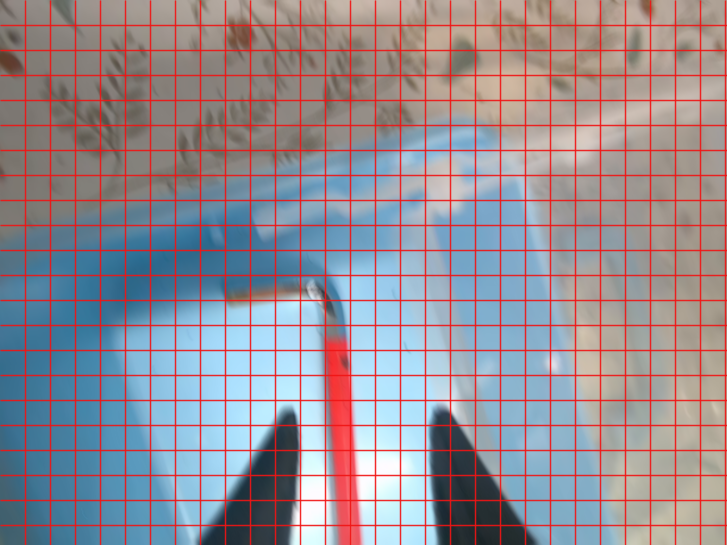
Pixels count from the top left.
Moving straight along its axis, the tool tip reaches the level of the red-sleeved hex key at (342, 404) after 5cm.
